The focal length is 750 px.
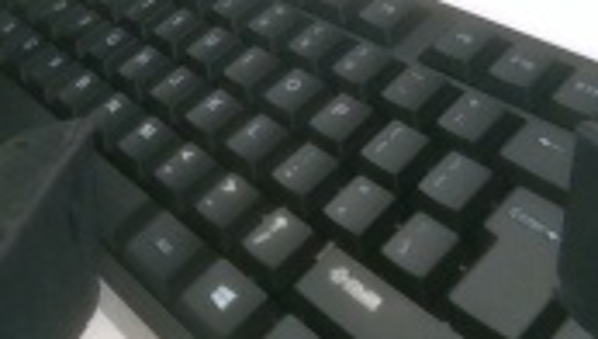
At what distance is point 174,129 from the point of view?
22.4 cm

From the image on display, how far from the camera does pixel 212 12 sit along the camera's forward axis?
0.250m

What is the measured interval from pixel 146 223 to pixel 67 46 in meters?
0.095

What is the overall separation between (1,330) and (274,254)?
0.113m

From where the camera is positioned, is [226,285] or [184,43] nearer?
[226,285]

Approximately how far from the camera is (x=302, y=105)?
8.28 inches

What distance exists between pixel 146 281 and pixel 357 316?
0.055 metres

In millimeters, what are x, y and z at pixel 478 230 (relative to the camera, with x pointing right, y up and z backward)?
(41, -14, -175)

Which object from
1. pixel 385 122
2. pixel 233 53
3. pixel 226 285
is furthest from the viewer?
pixel 233 53

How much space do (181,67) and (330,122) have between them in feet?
0.189

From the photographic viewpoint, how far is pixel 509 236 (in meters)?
0.170

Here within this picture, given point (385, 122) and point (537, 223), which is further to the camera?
point (385, 122)

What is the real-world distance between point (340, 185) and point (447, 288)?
0.040 meters

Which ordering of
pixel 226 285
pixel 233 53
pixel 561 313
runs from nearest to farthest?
pixel 561 313 < pixel 226 285 < pixel 233 53

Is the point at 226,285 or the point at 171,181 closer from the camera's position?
the point at 226,285

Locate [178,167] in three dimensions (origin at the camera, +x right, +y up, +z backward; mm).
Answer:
(-33, 1, -206)

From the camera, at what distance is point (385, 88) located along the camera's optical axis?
0.214m

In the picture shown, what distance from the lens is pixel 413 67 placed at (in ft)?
0.688

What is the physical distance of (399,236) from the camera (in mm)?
176

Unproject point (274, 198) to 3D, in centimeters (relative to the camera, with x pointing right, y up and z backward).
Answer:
(-0.7, -0.7, -19.7)

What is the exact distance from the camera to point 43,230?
3.18 inches

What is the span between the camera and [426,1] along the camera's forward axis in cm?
23.0
